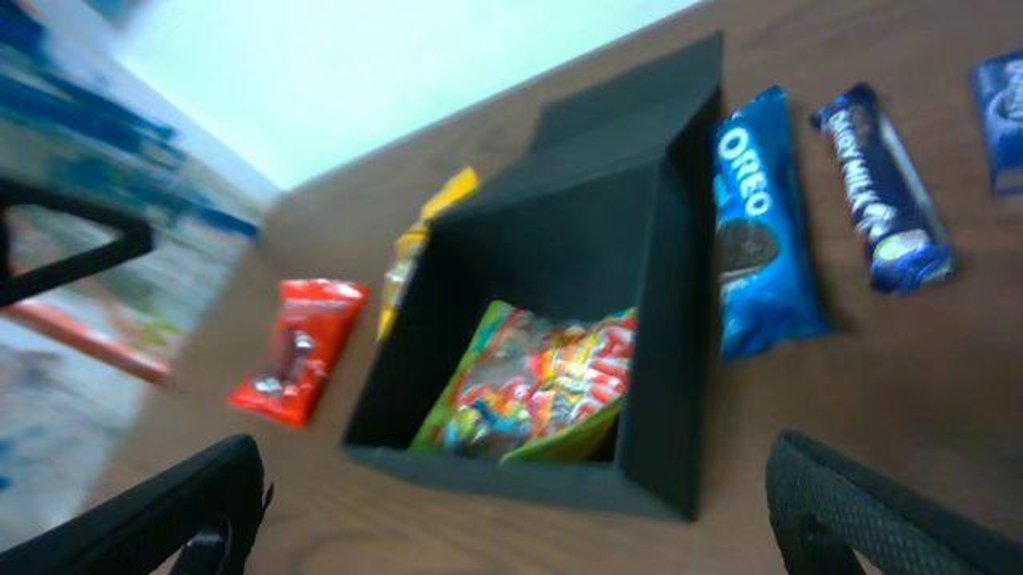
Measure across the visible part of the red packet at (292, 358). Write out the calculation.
Real size ≈ 15.4 cm
Opposite edges: (266, 415), (328, 280)
Apparent size = √((328 - 266)² + (415 - 280)²) = 149 px
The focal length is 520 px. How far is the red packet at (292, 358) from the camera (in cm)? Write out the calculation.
Depth = focal length · real size / apparent size = 520 · 15.4 / 149 = 53.7 cm
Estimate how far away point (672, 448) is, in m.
0.246
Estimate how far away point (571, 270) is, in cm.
39.5
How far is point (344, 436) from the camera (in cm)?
32.5
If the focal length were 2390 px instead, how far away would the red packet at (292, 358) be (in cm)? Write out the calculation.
Depth = focal length · real size / apparent size = 2390 · 15.4 / 149 = 247.0 cm
